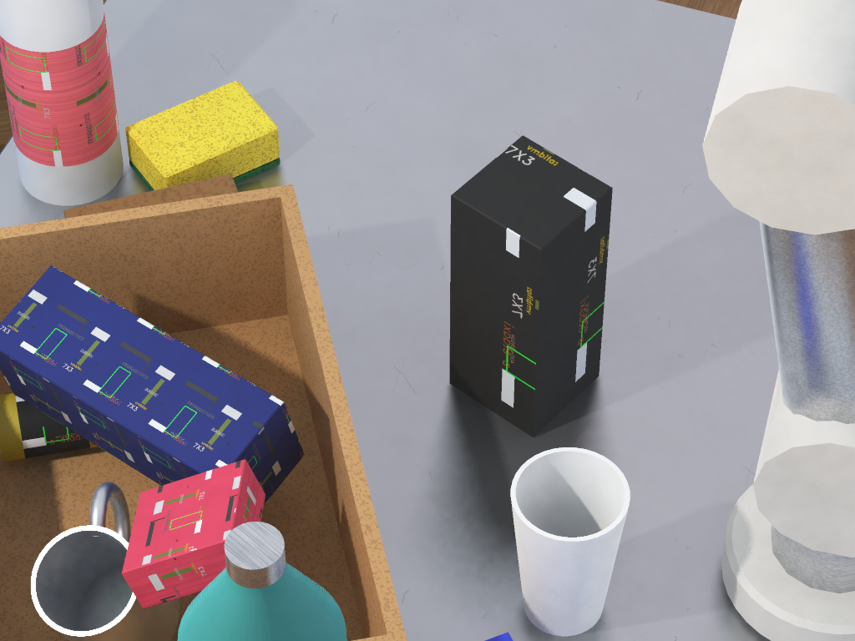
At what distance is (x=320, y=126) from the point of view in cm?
194.7

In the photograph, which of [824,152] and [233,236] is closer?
[824,152]

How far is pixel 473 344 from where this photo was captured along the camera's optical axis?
1.726 meters

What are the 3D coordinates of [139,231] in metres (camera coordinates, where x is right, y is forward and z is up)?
(-0.190, 1.725, 0.059)

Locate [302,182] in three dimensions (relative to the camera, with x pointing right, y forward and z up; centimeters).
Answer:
(-9.1, 190.7, 10.1)

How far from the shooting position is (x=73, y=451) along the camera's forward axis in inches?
68.28

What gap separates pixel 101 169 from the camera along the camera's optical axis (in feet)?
6.165

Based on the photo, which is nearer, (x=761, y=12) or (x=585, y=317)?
(x=761, y=12)

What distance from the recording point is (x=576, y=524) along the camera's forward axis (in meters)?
1.636

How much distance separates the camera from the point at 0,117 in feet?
10.258

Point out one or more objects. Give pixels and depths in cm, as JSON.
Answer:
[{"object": "mug", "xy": [95, 581], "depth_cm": 163.5}]

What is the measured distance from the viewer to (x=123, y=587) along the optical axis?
5.352 feet

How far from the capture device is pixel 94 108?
6.020 ft

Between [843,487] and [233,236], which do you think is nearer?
[843,487]

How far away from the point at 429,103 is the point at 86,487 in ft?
1.419

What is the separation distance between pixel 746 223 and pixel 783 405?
0.361 meters

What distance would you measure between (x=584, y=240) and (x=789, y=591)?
0.835 feet

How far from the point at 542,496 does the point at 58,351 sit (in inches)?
12.49
